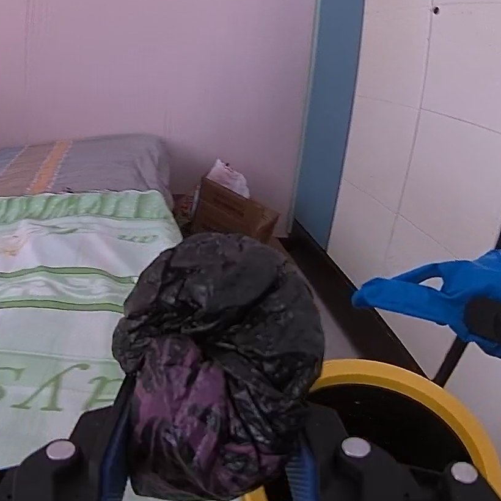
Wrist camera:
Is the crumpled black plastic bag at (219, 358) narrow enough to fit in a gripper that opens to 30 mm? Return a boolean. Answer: false
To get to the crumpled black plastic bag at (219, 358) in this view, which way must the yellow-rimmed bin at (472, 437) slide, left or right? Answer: left
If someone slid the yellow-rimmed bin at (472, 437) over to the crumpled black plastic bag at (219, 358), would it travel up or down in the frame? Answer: up
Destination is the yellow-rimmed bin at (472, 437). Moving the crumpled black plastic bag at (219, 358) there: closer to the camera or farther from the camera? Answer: farther
